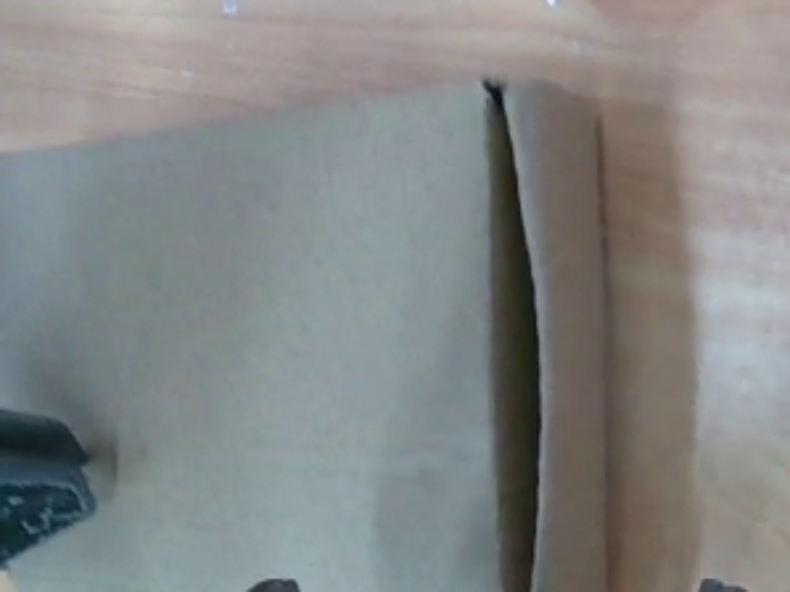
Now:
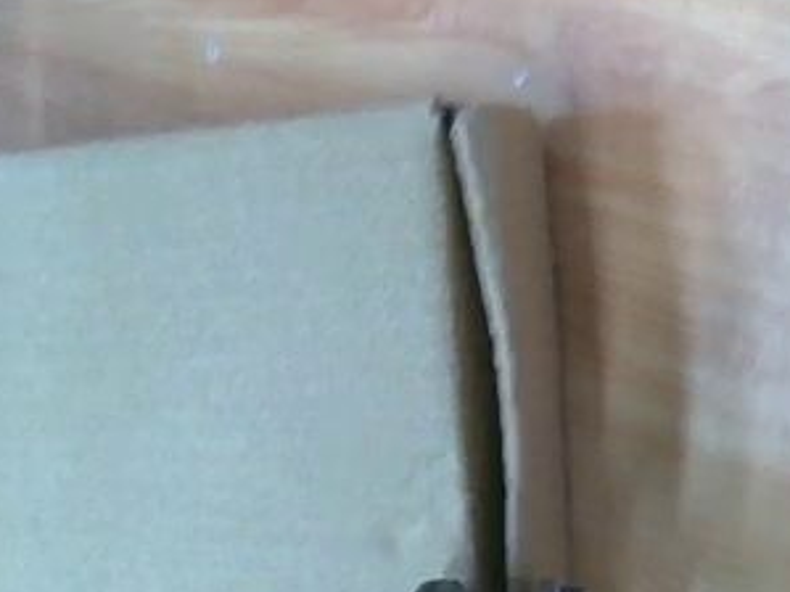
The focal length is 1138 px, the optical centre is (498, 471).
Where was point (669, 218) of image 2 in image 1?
[701, 105]
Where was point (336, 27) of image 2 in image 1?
out of view
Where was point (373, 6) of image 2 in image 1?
out of view
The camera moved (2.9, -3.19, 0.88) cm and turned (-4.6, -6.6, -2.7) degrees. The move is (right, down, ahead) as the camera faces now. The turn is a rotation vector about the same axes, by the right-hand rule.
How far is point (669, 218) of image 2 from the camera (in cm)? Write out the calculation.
In image 1: (701, 105)
Lens distortion: small
Without the rotation = (701, 105) rotated by (4.6, 6.6, 2.7) degrees = (869, 3)
Disparity in y = 3 − 218 = -215 px
Pixels from centre = 3 − 471 = -468 px
Depth = (focal length × move down − pixels from centre × move ahead) / disparity = (1138 × (-3.19) − (-468) × 0.88) / (-215) = (-3630.22 − (-411.84)) / (-215) = -3218.38 / (-215) = 15.0 cm
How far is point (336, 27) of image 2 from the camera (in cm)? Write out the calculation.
In image 1: out of view, so can't triangulate
Estimated depth ≈ 17.9 cm
